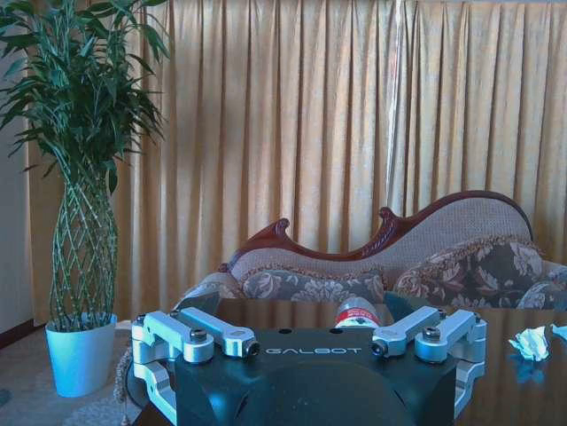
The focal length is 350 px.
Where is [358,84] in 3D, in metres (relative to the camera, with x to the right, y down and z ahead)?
(0.497, -0.902, 2.367)

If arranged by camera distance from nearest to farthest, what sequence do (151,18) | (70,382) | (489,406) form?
(489,406) → (70,382) → (151,18)

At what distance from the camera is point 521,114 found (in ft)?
7.862

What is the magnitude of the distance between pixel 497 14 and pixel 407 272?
1.964 metres

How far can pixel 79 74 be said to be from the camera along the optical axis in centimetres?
160.9

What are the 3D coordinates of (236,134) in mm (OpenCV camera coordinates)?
(-334, -574, 2415)

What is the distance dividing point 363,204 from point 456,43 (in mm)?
1276

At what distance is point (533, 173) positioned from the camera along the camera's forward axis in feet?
7.913

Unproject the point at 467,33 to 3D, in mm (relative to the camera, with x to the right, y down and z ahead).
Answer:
(1249, -1263, 2376)

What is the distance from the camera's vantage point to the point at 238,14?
2.351 metres

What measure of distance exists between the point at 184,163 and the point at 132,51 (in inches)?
32.82

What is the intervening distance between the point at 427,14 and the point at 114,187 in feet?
7.621

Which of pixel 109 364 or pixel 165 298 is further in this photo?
pixel 165 298

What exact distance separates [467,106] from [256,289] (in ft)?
6.396

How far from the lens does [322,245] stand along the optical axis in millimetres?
2445

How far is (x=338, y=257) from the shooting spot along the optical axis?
189.1cm

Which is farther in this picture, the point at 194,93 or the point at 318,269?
the point at 194,93

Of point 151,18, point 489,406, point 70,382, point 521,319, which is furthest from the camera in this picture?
point 151,18

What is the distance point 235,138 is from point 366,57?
1048 mm

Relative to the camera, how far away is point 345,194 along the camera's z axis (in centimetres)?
242.4

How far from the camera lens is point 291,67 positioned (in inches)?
93.39

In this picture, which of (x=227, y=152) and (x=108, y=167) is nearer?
(x=108, y=167)

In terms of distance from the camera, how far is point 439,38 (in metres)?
2.375
